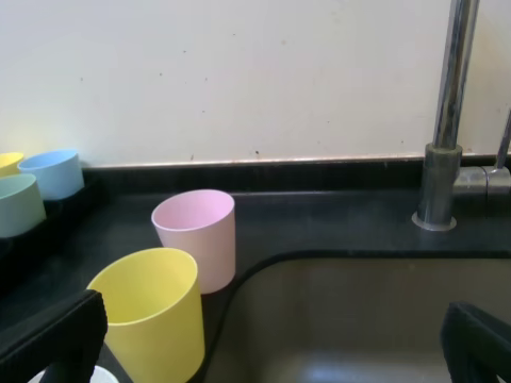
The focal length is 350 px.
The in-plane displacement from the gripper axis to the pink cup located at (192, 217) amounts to 9 cm to the left and 11 cm down.
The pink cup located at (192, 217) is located 26 cm from the end effector's fingertips.
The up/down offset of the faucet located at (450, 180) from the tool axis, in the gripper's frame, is 9 cm down.
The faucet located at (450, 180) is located 33 cm from the end effector's fingertips.
